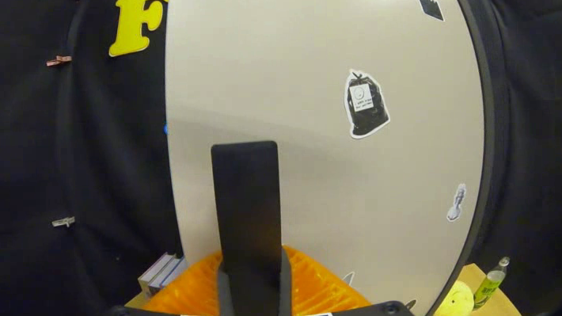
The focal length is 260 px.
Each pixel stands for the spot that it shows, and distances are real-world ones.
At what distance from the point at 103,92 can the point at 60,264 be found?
2.290ft

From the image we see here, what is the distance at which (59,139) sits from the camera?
611mm

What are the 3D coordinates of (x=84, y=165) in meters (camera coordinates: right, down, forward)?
(-0.627, 0.040, 0.662)

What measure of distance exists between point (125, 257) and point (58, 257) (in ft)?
0.848

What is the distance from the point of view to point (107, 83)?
0.653m

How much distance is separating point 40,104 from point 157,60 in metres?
0.429

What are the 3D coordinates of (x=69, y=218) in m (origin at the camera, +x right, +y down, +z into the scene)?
(-0.699, 0.257, 0.636)

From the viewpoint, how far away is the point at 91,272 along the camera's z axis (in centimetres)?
67.8

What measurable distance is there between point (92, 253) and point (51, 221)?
19.9 centimetres

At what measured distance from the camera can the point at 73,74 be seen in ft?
1.994

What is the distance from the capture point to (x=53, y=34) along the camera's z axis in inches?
20.65

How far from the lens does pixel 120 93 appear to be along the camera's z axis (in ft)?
2.170

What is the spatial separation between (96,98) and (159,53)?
257 millimetres

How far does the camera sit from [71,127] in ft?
2.063

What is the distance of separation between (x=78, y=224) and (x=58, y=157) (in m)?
0.272

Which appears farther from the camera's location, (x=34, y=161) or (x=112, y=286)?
(x=112, y=286)

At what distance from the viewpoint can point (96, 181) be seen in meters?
0.678

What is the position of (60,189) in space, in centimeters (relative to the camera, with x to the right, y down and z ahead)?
(-71.2, 13.9, 61.8)

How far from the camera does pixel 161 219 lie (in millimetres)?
692
